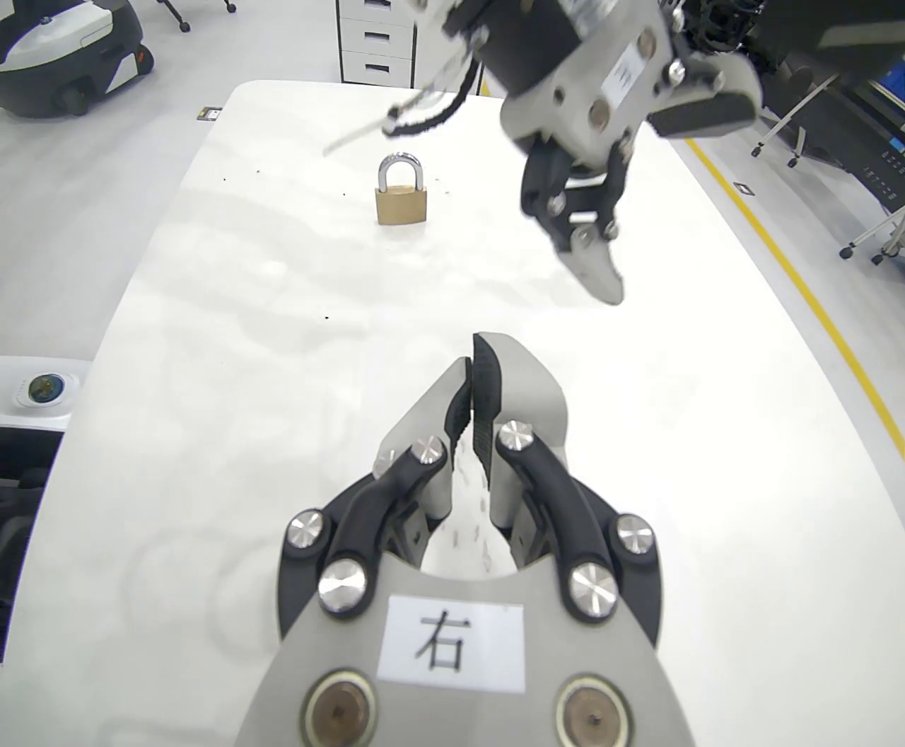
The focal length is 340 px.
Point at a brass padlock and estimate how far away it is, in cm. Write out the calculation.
Location: (404, 203)
Endpoints: (375, 190), (423, 186)
Size in pixels = sqrt((423 - 375)**2 + (190 - 186)**2) = 48 px
Physical size ~ 4.2 cm
Depth = focal length * physical size / size in pixels = 340 * 4.2 / 48 = 29.8 cm
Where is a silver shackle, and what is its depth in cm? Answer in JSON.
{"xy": [391, 159], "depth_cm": 27.4}
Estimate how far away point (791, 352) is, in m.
0.30
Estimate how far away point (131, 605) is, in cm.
15.0
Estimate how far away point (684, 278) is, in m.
0.33
